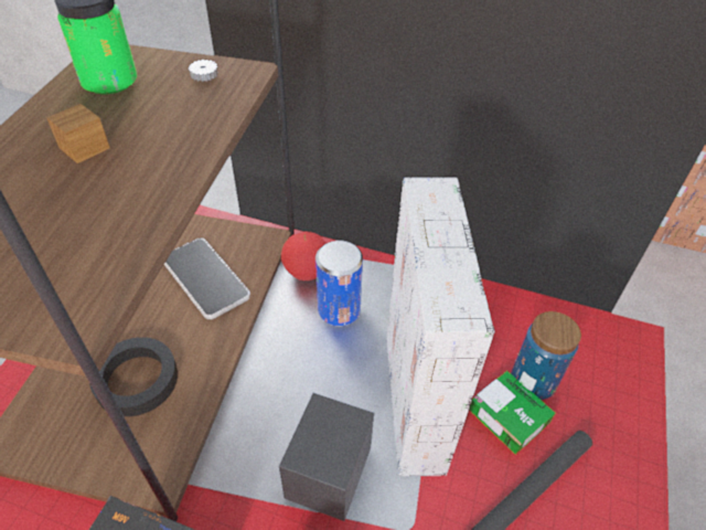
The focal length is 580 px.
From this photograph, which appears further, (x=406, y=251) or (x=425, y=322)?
(x=406, y=251)

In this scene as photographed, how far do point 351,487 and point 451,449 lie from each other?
0.123 meters

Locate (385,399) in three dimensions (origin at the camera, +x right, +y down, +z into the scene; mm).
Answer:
(45, 183, 795)

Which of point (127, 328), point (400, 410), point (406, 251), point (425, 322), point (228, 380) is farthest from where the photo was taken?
point (127, 328)

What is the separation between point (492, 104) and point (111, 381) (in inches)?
30.36

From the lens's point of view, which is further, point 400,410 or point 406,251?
point 400,410

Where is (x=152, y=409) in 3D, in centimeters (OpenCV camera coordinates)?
(-26.2, 18.8, 76.0)

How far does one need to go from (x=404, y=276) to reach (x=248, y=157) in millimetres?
789

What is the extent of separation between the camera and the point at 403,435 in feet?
2.193

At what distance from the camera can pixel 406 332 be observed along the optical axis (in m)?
0.633

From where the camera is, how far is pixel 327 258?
80.5 centimetres

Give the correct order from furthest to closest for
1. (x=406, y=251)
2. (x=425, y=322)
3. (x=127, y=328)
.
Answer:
(x=127, y=328), (x=406, y=251), (x=425, y=322)

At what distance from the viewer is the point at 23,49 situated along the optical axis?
2.293 metres

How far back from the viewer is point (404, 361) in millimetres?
654

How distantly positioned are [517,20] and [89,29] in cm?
63.5

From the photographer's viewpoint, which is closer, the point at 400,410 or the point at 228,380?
the point at 400,410

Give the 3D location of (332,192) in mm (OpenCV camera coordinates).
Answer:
(-46, -164, 1322)

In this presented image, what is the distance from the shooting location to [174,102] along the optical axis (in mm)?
706

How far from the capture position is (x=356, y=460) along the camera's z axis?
64.0cm

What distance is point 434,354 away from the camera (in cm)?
52.9

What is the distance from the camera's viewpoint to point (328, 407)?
68.2cm

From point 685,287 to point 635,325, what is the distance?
1082 millimetres

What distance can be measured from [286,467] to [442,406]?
0.603 ft
